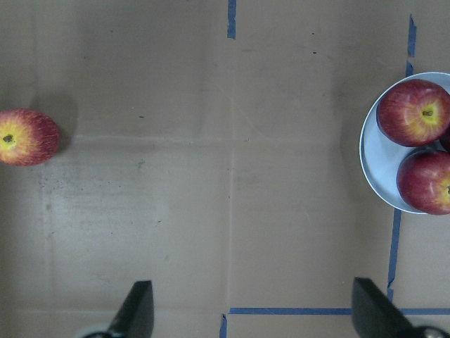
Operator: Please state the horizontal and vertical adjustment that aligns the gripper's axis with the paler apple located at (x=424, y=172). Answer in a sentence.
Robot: The in-plane displacement from the gripper axis to the paler apple located at (x=424, y=172) amounts to 0.222 metres right and 0.033 metres up.
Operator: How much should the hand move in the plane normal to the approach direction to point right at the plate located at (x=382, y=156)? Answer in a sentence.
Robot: Aligning the claw with the plate located at (x=382, y=156) in the gripper's own frame takes 0.194 metres right and 0.049 metres up.
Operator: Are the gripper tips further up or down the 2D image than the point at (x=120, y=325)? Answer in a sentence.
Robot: The gripper tips are further up in the 2D image.
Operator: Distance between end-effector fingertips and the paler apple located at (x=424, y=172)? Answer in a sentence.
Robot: From the end effector fingertips to the paler apple located at (x=424, y=172) it is 0.321 metres.
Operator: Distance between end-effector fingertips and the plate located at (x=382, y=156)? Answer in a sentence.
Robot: From the end effector fingertips to the plate located at (x=382, y=156) it is 0.342 metres.
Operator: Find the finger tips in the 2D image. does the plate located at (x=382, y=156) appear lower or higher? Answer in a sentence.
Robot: In the 2D image, the plate located at (x=382, y=156) appears higher than the finger tips.
